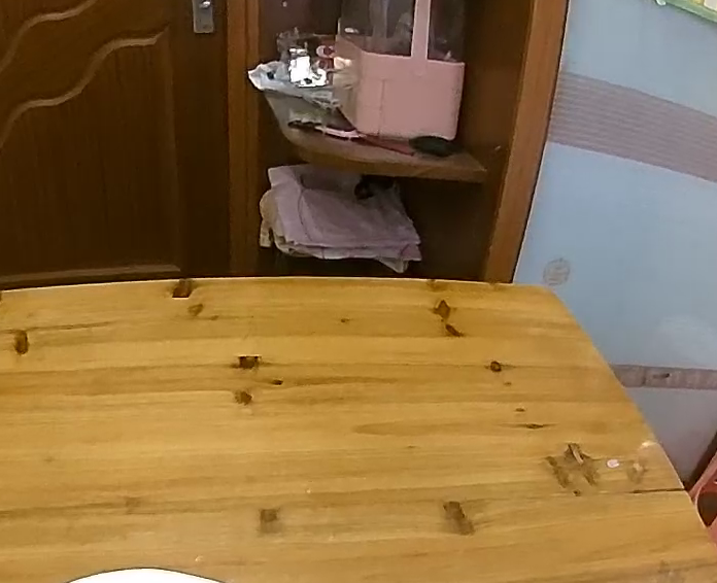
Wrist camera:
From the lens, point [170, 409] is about 49.2 centimetres away.
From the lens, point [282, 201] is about 131.0 centimetres away.
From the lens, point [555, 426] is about 54.2 centimetres away.
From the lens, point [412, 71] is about 99.4 centimetres away.
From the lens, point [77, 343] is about 55.7 centimetres away.
